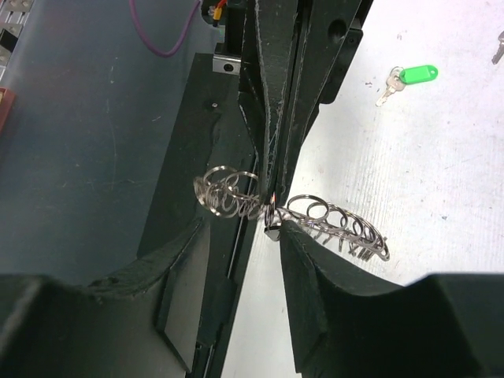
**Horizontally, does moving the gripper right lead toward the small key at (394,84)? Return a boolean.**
True

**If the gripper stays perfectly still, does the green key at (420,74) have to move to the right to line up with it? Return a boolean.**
False

